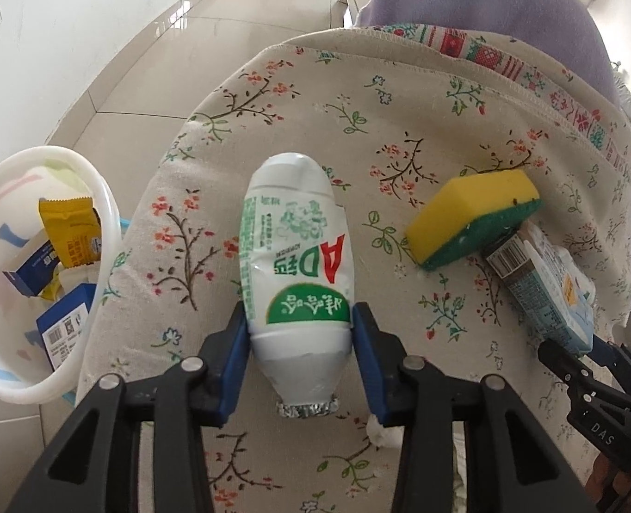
**Question:** What's the spatial distance between the yellow wrapper @ (70, 230) and the white plastic basket @ (96, 188)?
**Answer:** Around 8.3 centimetres.

**Question:** The white AD yogurt-drink bottle @ (297, 262) is how far from the point at (435, 225)?
**Answer:** Just about 8.1 centimetres.

**Question:** i need the depth for the yellow wrapper @ (70, 230)
**Answer:** The yellow wrapper @ (70, 230) sits about 18.0 centimetres away.

**Question:** The point at (80, 218) or the white AD yogurt-drink bottle @ (297, 262): which one is nearer the camera?
**Answer:** The nearer one is the white AD yogurt-drink bottle @ (297, 262).

